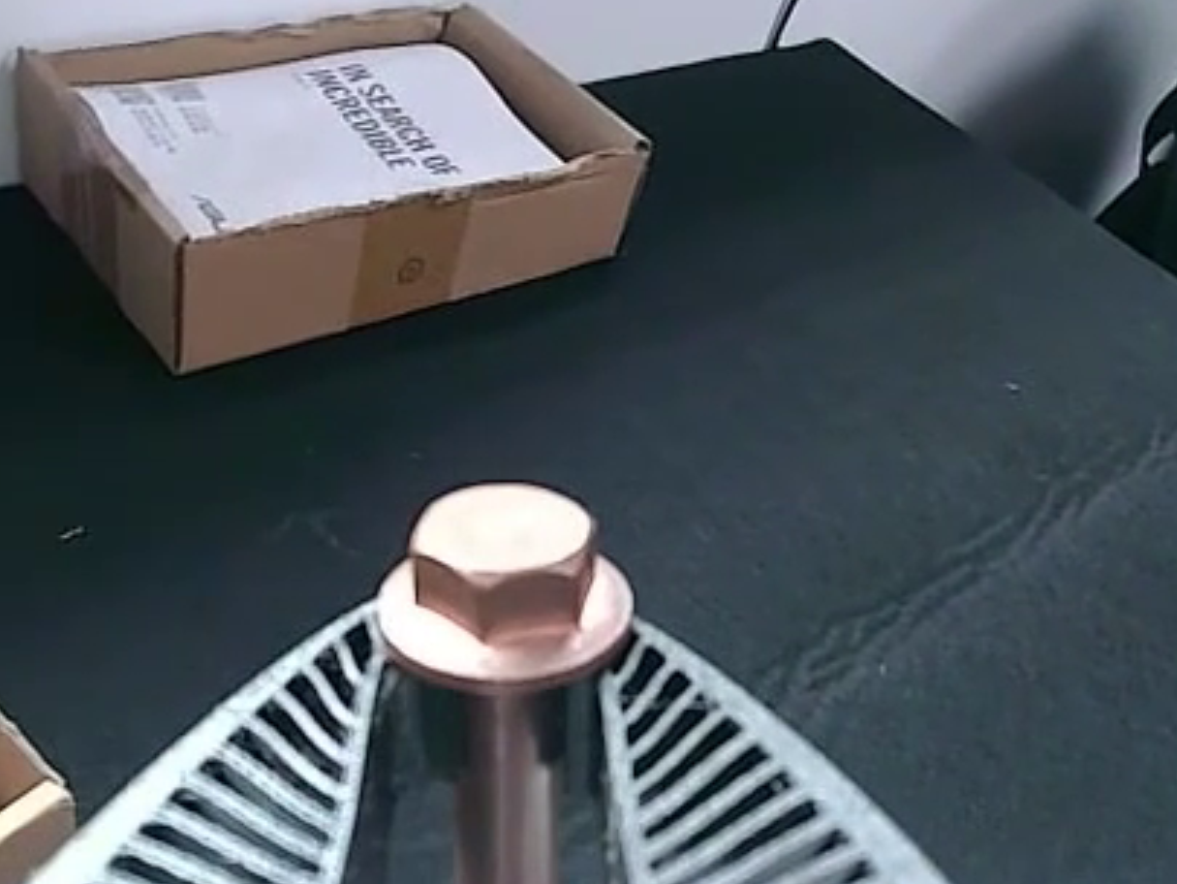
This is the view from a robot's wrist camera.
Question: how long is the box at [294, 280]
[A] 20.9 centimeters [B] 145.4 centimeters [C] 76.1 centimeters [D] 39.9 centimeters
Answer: A

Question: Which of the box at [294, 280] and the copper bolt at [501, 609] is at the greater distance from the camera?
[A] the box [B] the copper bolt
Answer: A

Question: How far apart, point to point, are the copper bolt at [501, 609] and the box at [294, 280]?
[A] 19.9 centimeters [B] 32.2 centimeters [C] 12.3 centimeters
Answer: B

